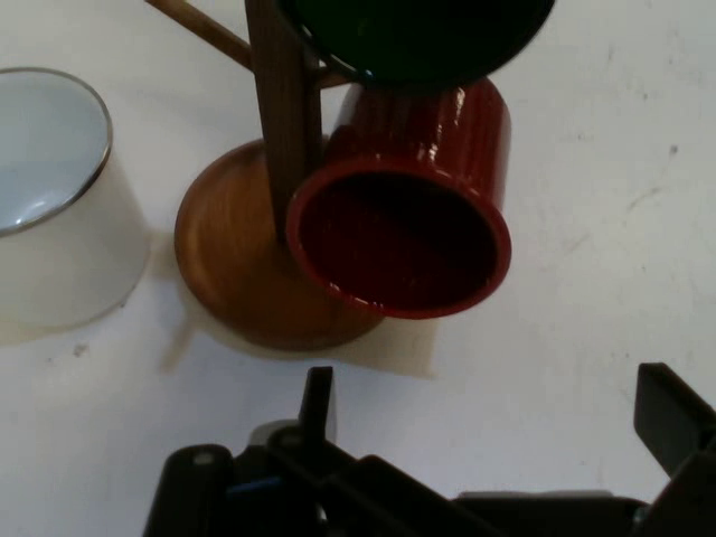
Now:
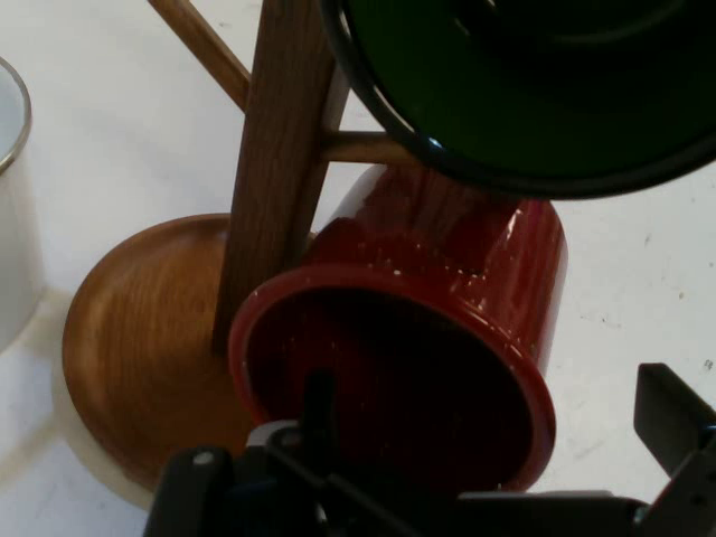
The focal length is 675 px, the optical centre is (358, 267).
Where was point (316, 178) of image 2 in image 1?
[313, 104]
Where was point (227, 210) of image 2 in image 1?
[260, 138]
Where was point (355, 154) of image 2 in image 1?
[334, 81]
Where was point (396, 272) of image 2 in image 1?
[378, 156]
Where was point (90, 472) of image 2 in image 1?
[224, 345]
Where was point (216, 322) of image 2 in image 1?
[276, 223]
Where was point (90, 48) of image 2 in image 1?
[109, 34]
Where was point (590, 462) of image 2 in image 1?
[581, 250]
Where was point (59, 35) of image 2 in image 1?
[81, 30]
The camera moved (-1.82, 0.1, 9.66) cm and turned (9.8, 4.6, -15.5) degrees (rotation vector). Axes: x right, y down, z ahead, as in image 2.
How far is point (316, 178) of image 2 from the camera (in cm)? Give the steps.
Match in image 1: (313, 104)
Lens distortion: small
Without the rotation = (313, 104) rotated by (-9.8, -4.6, 15.5) degrees = (290, 207)
Shift in y = 207 - 178 = 29 px
Pixels from centre = 207 - 267 = -60 px
Depth = (focal length · move down - pixels from centre · move ahead) / shift = (675 · 0.1 - (-60) · 9.66) / 29 = (67.5 - (-579.6)) / 29 = 647.1 / 29 = 22.3 cm
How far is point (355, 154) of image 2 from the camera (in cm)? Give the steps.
Match in image 1: (334, 81)
Lens distortion: small
Without the rotation = (334, 81) rotated by (-9.8, -4.6, 15.5) degrees = (316, 192)
Shift in x = 316 - 355 = -39 px
Pixels from centre = 316 - 358 = -42 px
Depth = (focal length · move right - pixels from centre · move ahead) / shift = (675 · (-1.82) - (-42) · 9.66) / (-39) = (-1228.5 - (-405.72)) / (-39) = -822.78 / (-39) = 21.1 cm
